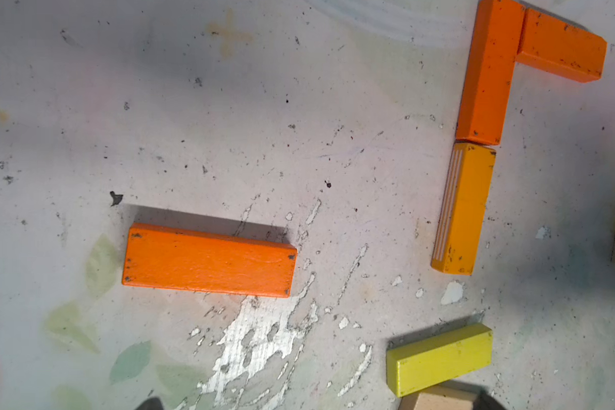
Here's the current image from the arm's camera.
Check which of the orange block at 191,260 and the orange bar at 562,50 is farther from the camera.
The orange bar
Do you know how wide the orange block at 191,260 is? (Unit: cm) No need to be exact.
3 centimetres
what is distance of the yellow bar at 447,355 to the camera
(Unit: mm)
255 millimetres
